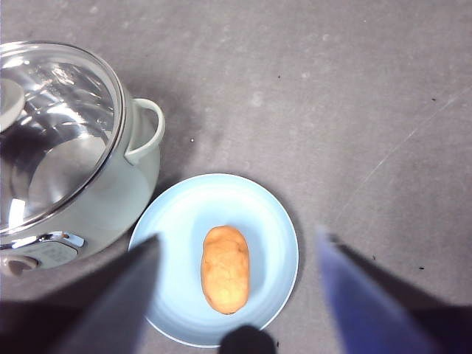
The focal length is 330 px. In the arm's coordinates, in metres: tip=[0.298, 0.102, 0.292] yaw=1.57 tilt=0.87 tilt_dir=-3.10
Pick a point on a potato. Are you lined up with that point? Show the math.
Potato: pixel (226, 268)
Where the gripper would land, going straight down: (252, 314)
Gap right in the image ≈ -0.025 m
Gap up in the image ≈ 0.039 m
Image right, in the arm's axes = (cos(yaw), sin(yaw)) = (cos(1.57), sin(1.57)) = (0.001, 1.000)
Image up, in the arm's axes = (-sin(yaw), cos(yaw)) = (-1.000, 0.001)
Move = gap right × image right + gap up × image up = -0.025 × (0.001, 1.000) + 0.039 × (-1.000, 0.001) = (-0.039, -0.025) m
New position = tip + move = (0.298, 0.102) + (-0.039, -0.025) = (0.259, 0.077) m
Length of the move = √((-0.039)² + (-0.025)²) = 0.046 m
Lined up (within 0.02 m)? 0.046 ≥ 0.02, so no
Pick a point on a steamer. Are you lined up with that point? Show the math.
Steamer: pixel (111, 200)
Where the gripper would land, going straight down: (252, 314)
Gap right in the image ≈ -0.142 m
Gap up in the image ≈ 0.100 m
Image right, in the arm's axes = (cos(yaw), sin(yaw)) = (cos(1.57), sin(1.57)) = (0.001, 1.000)
Image up, in the arm's axes = (-sin(yaw), cos(yaw)) = (-1.000, 0.001)
Move = gap right × image right + gap up × image up = -0.142 × (0.001, 1.000) + 0.100 × (-1.000, 0.001) = (-0.100, -0.142) m
New position = tip + move = (0.298, 0.102) + (-0.100, -0.142) = (0.198, -0.040) m
Length of the move = √((-0.100)² + (-0.142)²) = 0.174 m
Lined up (within 0.02 m)? 0.174 ≥ 0.02, so no
